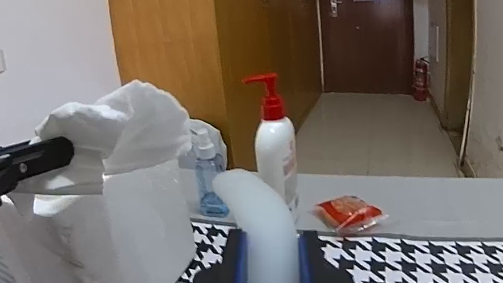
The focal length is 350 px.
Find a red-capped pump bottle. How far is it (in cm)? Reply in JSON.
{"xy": [276, 149], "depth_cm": 40.1}
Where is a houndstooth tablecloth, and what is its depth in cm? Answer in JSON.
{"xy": [414, 264], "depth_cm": 35.8}
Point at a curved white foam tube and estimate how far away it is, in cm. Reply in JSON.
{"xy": [266, 230], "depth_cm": 12.4}
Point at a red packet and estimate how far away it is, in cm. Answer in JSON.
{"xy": [349, 213], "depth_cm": 43.1}
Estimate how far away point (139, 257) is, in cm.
30.6
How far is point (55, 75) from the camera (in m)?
1.246
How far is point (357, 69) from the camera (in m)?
3.764
